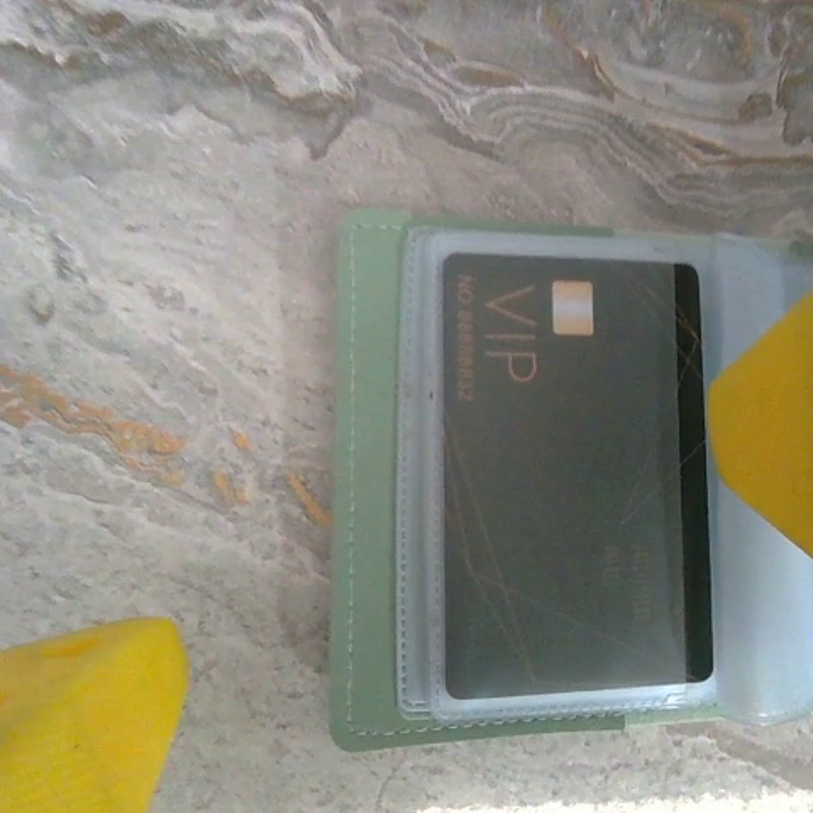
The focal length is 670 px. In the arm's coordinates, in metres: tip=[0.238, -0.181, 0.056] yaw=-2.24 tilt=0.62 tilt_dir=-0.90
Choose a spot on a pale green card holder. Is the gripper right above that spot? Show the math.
Pale green card holder: at (351, 508)
Going straight down, the gripper lands at: (478, 620)
Offset right in the image ≈ -0.024 m
Offset up in the image ≈ 0.021 m
Image right, in the arm's axes = (cos(yaw), sin(yaw)) = (cos(-2.24), sin(-2.24)) = (-0.620, -0.784)
Image up, in the arm's axes = (-sin(yaw), cos(yaw)) = (0.784, -0.620)
Move = offset right · image right + offset up · image up = -0.024 · (-0.620, -0.784) + 0.021 · (0.784, -0.620) = (0.031, 0.006) m
New position = tip + move = (0.238, -0.181) + (0.031, 0.006) = (0.269, -0.175) m
Length of the move = √(0.031² + 0.006²) = 0.032 m
Lined up (within 0.02 m)? 0.032 ≥ 0.02, so no
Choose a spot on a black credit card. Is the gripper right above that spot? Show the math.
Black credit card: at (566, 492)
Going straight down, the gripper lands at: (478, 620)
Offset right in the image ≈ 0.017 m
Offset up in the image ≈ 0.024 m
Image right, in the arm's axes = (cos(yaw), sin(yaw)) = (cos(-2.24), sin(-2.24)) = (-0.620, -0.784)
Image up, in the arm's axes = (-sin(yaw), cos(yaw)) = (0.784, -0.620)
Move = offset right · image right + offset up · image up = 0.017 · (-0.620, -0.784) + 0.024 · (0.784, -0.620) = (0.008, -0.028) m
New position = tip + move = (0.238, -0.181) + (0.008, -0.028) = (0.246, -0.209) m
Length of the move = √(0.008² + (-0.028)²) = 0.029 m
Lined up (within 0.02 m)? 0.029 ≥ 0.02, so no
